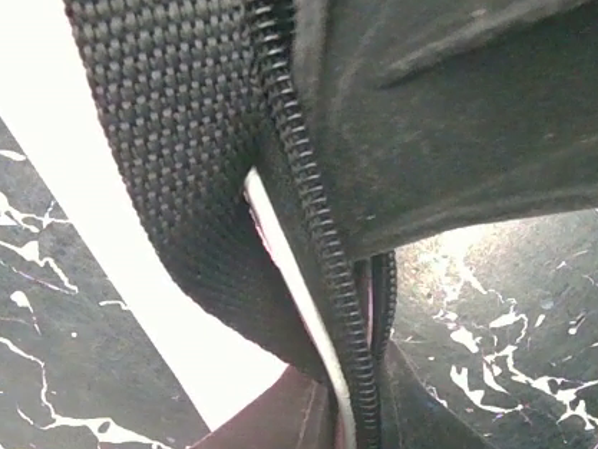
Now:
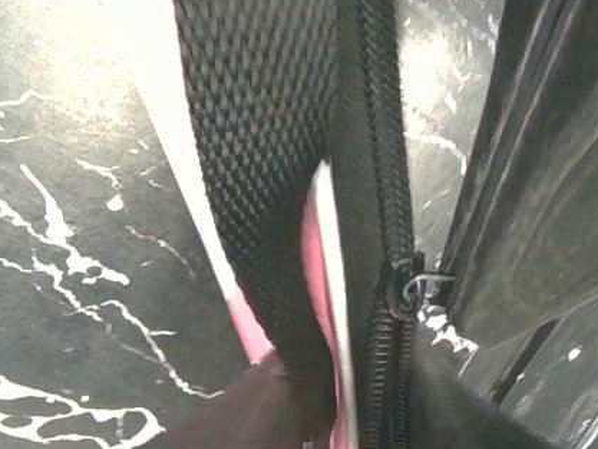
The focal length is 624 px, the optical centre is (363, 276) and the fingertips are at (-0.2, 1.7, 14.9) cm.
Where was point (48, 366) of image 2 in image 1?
[154, 412]
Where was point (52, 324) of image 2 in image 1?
[161, 371]
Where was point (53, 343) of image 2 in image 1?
[161, 389]
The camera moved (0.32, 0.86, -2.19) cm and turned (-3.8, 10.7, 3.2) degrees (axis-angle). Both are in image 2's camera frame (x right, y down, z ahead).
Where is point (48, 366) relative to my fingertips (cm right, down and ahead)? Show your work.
Same point in image 1: (154, 412)
Lens distortion: small
With the camera's turn undone = (154, 412) rotated by (3.8, -10.7, -3.2) degrees = (26, 394)
Disparity in y = 394 − 366 = 28 px
Pixels from centre = 394 − 276 = 118 px
Depth = (focal length × move down − pixels from centre × move ahead) ÷ disparity = (624 × 0.86 − 118 × (-2.19)) ÷ 28 = (536.64 − (-258.42)) ÷ 28 = 795.06 ÷ 28 = 28.4 cm
Right of the camera ≈ -14.5 cm
Down from the camera ≈ 4.1 cm
From the fingertips = (right, down, depth) − fingertips = (-14.5, 4.1, 28.4) − (-0.2, 1.7, 14.9) = (-14.3, 2.4, 13.5) cm
Between the fingers? no
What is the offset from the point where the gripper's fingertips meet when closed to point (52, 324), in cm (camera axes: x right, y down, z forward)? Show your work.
Same point in image 1: (161, 371)
Lens distortion: small
With the camera's turn undone = (161, 371) rotated by (3.8, -10.7, -3.2) degrees = (30, 350)
Disparity in y = 350 − 324 = 26 px
Pixels from centre = 350 − 276 = 74 px
Depth = (focal length × move down − pixels from centre × move ahead) ÷ disparity = (624 × 0.86 − 74 × (-2.19)) ÷ 26 = (536.64 − (-162.06)) ÷ 26 = 698.7 ÷ 26 = 26.9 cm
Right of the camera = (x − centre x) × depth ÷ focal length = (52 − 363) × 26.9 ÷ 624 = -13.4 cm
Down from the camera = (y − centre y) × depth ÷ focal length = (324 − 276) × 26.9 ÷ 624 = 2.1 cm
From the fingertips = (right, down, depth) − fingertips = (-13.4, 2.1, 26.9) − (-0.2, 1.7, 14.9) = (-13.2, 0.4, 12.0) cm
Between the fingers? no
